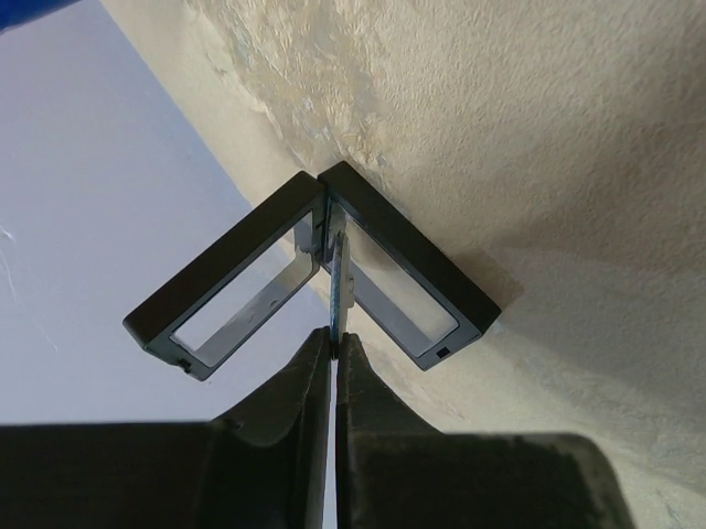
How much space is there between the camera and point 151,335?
0.368 feet

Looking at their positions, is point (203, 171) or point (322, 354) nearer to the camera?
point (322, 354)

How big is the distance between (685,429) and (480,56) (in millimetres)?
94

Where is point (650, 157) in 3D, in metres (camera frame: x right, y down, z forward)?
(0.044, -0.017, 0.065)

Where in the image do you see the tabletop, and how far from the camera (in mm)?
(530, 132), 78 mm

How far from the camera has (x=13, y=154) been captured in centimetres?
24.9

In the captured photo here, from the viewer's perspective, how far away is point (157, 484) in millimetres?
31

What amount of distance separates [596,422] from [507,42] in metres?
0.109

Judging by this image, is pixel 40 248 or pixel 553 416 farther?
pixel 40 248

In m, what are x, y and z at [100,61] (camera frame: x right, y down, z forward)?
(-0.160, -0.128, 0.262)

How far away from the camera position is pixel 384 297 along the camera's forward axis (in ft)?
0.597

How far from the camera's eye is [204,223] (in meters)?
0.292

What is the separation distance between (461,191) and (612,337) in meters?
0.048

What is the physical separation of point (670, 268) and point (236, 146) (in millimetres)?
190

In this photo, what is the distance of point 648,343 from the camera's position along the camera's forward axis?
0.293ft

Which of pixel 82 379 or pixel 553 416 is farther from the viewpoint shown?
pixel 82 379

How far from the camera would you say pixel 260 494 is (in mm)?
49

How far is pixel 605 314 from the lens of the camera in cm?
9.4
